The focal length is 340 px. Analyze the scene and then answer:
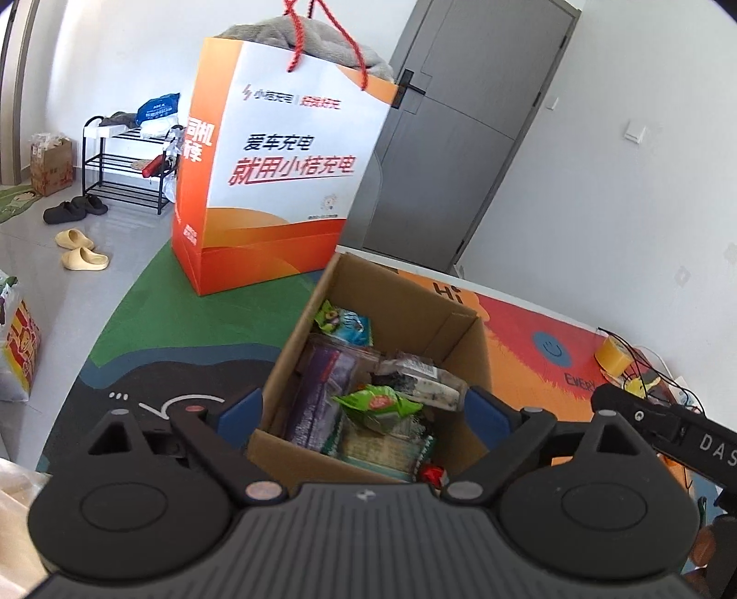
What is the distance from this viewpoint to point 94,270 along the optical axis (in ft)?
3.942

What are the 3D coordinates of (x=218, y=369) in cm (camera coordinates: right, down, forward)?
(-13.3, 5.5, 29.1)

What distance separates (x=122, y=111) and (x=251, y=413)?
223.5 cm

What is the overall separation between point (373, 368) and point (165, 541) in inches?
9.96

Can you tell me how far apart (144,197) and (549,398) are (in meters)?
2.220

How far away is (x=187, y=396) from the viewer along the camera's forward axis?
0.842 feet

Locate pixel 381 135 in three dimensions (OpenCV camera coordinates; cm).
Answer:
(9.3, -93.5, 167.9)

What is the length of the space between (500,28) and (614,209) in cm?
117.9

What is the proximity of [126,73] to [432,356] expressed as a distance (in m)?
2.194

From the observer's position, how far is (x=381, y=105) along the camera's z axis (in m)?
0.338

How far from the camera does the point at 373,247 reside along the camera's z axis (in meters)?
2.119

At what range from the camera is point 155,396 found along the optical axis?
0.801 feet

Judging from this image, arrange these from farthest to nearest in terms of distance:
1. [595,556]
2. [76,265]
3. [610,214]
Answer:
[76,265], [610,214], [595,556]

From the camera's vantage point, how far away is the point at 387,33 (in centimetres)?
131.5

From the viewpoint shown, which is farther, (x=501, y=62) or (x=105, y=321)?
(x=501, y=62)

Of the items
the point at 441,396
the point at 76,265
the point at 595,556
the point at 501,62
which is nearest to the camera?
the point at 595,556

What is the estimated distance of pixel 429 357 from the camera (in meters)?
0.362

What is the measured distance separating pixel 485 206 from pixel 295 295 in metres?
1.848

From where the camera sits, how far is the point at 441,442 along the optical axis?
27.8 cm

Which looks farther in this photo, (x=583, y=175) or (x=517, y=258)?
(x=517, y=258)

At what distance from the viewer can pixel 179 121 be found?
4.935 ft

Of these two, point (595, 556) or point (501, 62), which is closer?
point (595, 556)

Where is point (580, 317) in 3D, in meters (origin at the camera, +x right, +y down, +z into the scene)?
(0.809, 0.032, 1.104)
